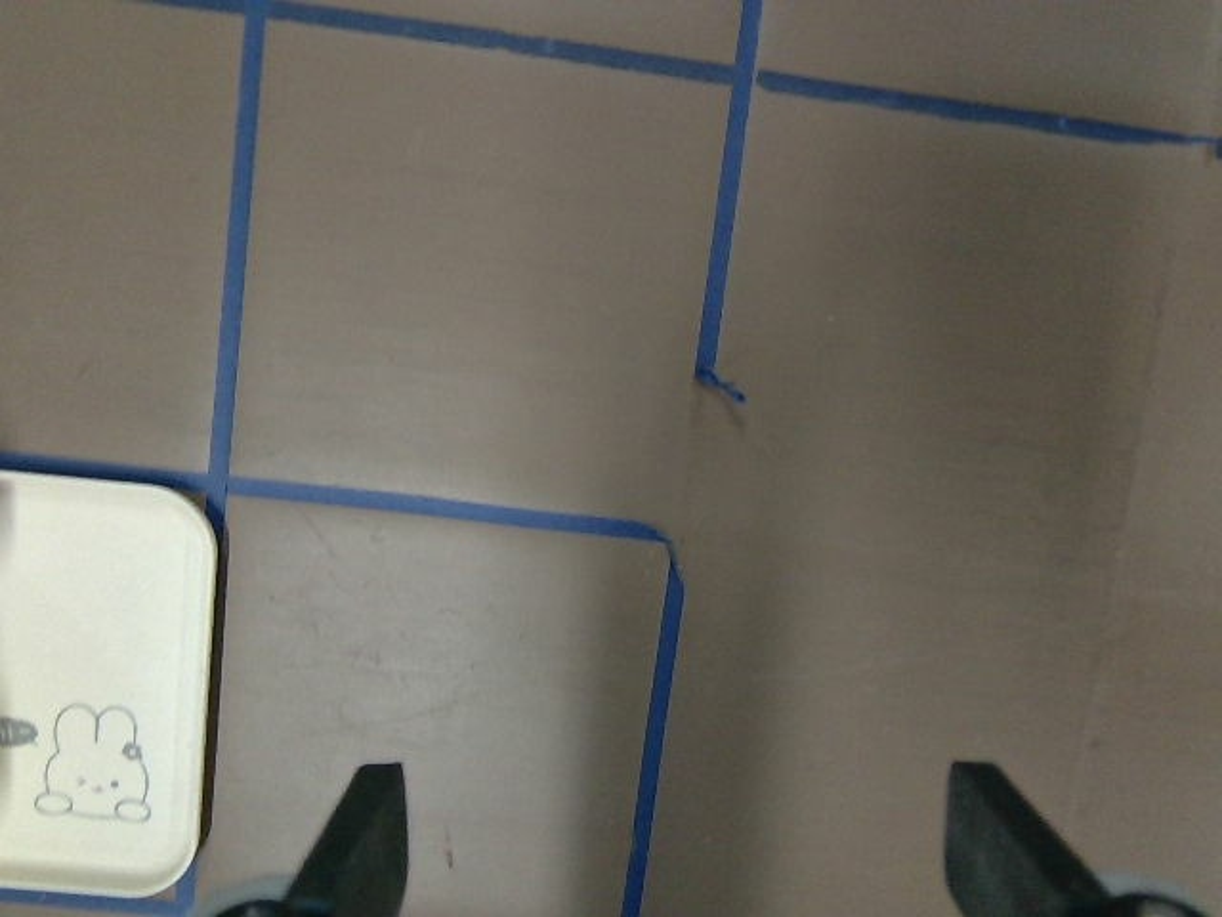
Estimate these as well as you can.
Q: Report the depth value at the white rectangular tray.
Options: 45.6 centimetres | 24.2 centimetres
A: 45.6 centimetres
